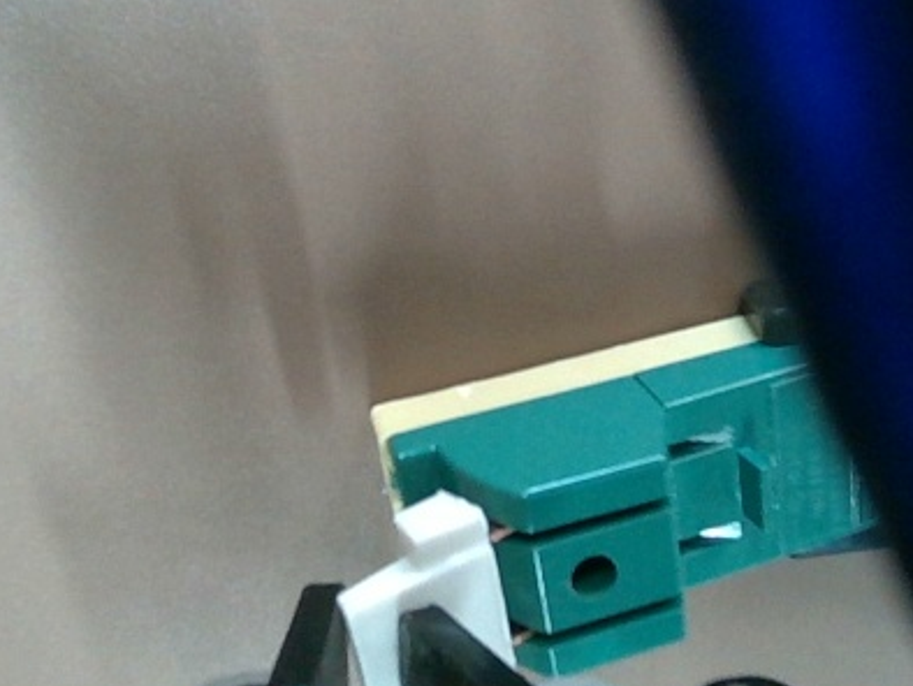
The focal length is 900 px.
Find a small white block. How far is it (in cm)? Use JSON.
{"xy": [448, 566], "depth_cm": 15.2}
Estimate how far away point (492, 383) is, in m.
0.192
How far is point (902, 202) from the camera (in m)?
0.188
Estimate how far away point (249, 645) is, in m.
0.201
